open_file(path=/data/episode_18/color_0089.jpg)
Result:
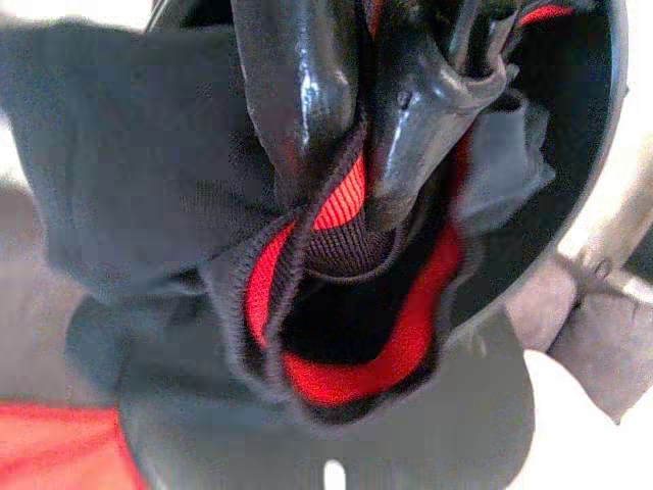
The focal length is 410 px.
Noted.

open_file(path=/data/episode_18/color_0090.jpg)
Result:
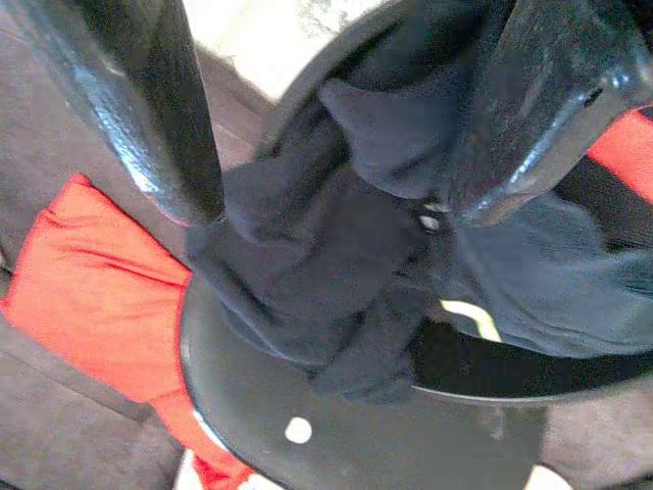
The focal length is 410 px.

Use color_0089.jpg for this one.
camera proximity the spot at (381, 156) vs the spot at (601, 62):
The spot at (381, 156)
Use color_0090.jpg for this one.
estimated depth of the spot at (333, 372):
30 cm
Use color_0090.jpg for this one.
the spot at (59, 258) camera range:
61 cm
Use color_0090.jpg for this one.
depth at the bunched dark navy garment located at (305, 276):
28 cm
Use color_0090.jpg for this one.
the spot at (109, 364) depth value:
75 cm
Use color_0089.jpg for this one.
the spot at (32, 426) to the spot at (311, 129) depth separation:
40 cm
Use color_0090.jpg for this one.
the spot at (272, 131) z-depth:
21 cm
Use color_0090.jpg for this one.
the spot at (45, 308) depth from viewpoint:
70 cm
